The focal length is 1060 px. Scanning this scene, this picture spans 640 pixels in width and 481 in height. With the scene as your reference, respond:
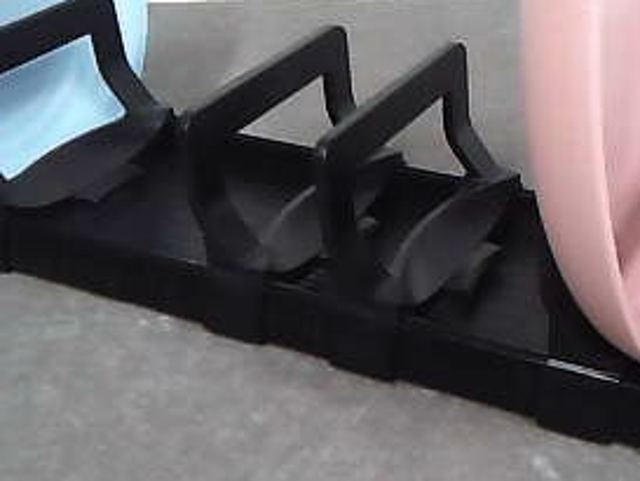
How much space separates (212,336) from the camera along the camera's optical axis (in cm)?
37.5

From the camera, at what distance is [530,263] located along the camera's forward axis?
0.39 metres

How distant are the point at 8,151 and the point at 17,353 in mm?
110

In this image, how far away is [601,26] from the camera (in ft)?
0.74

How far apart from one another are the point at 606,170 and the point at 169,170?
0.892ft

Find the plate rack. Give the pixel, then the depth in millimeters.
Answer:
(399, 275), 351 millimeters

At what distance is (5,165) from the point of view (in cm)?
44.6

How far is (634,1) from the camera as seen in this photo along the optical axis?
333mm

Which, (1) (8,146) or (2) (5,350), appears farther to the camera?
(1) (8,146)

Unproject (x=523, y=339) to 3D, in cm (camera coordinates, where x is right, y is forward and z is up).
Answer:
(6.9, 35.1, -3.3)

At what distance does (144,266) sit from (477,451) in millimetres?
144

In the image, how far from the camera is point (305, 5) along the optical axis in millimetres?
704

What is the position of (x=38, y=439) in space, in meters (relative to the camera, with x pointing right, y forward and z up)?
(-0.087, 0.331, -0.062)

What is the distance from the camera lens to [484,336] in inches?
12.76

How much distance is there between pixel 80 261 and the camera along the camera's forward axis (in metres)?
0.40

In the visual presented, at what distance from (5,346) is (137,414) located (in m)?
0.07

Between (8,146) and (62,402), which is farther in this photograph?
(8,146)

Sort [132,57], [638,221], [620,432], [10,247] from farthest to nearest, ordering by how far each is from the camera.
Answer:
[132,57] > [10,247] > [638,221] > [620,432]
